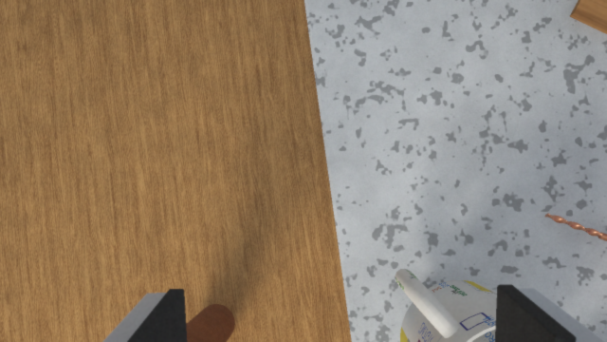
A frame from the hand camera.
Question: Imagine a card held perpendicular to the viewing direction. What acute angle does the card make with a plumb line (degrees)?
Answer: 85

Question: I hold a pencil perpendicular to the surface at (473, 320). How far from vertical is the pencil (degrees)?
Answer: 89

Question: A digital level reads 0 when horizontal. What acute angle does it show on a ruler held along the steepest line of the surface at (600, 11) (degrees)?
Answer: 0

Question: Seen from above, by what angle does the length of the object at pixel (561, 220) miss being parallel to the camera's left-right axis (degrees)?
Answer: 21

